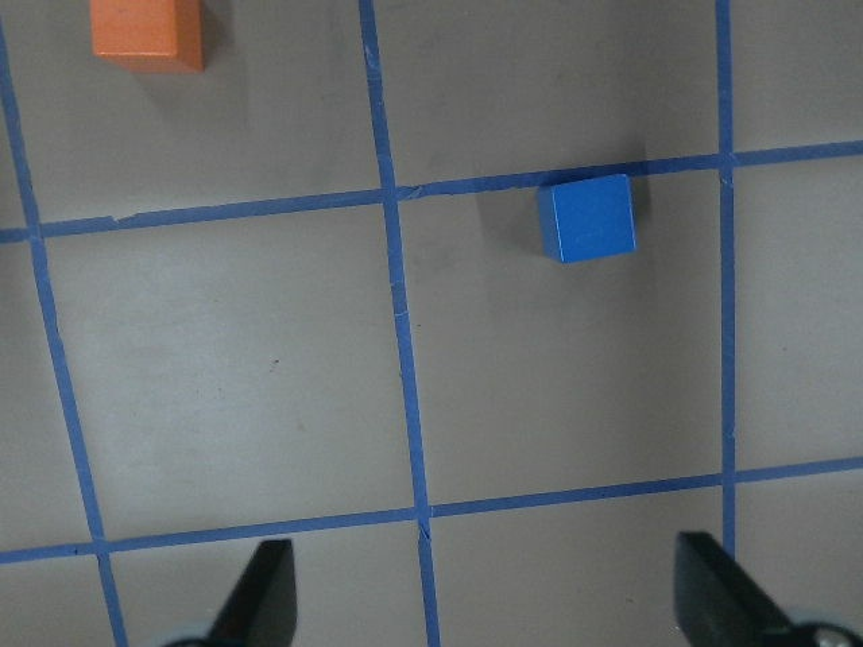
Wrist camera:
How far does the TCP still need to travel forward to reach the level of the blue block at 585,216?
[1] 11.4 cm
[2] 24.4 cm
[2]

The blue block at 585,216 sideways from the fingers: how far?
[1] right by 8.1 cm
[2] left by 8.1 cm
[1]

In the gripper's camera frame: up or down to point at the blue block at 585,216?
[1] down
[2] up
[2]

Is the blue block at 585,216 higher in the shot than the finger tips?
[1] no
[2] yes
[2]

